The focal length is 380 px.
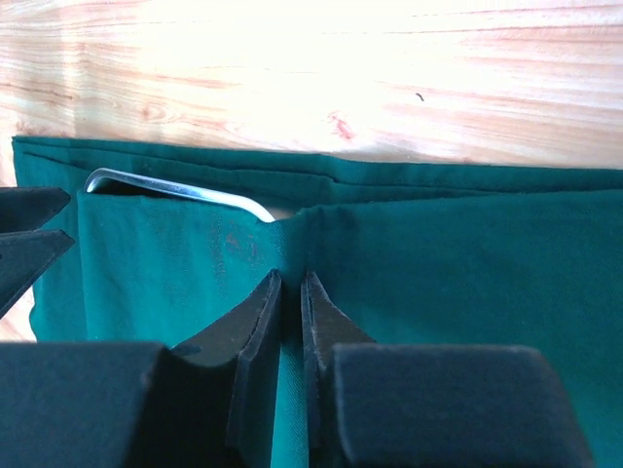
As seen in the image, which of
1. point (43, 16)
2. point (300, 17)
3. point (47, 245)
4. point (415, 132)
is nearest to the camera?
point (415, 132)

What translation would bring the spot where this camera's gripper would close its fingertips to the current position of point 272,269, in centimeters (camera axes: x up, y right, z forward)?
(0.5, -0.8, 0.0)

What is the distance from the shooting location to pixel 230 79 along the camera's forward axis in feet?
0.657

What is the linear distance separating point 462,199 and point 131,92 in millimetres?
225

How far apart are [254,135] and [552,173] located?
0.441 feet

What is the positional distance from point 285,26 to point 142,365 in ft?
0.585

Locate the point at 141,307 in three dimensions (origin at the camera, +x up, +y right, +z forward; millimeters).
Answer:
(-48, -105, 238)

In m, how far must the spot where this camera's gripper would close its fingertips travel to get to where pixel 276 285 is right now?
0.023

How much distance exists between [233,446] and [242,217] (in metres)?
0.125

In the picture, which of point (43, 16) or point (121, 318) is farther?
point (43, 16)

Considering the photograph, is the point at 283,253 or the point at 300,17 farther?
the point at 300,17

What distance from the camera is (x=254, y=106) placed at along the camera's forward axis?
0.194 metres

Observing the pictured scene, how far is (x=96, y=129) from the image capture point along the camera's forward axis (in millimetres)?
286

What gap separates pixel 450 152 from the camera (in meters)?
0.143

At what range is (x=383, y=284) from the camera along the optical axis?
0.159 m

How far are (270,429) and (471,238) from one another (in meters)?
0.094

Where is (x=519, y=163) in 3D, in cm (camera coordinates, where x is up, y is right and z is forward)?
(2.4, 7.3, 13.0)

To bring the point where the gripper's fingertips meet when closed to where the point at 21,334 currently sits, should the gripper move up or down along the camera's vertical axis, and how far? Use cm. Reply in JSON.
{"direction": "down", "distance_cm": 10.9}

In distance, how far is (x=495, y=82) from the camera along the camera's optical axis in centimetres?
13.0

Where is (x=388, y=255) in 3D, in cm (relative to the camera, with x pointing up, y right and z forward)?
(-1.0, 3.3, 15.6)

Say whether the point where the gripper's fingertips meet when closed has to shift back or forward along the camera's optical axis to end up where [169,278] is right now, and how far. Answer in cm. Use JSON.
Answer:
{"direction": "forward", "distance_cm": 6.9}

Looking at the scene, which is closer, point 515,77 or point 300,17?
point 515,77

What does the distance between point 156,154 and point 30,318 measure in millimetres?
285

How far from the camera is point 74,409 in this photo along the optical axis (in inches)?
1.17

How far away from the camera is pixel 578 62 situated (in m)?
0.117

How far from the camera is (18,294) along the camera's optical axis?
8.84 inches

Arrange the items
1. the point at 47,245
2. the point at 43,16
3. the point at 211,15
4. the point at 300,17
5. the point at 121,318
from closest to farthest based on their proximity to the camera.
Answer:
1. the point at 300,17
2. the point at 211,15
3. the point at 47,245
4. the point at 121,318
5. the point at 43,16
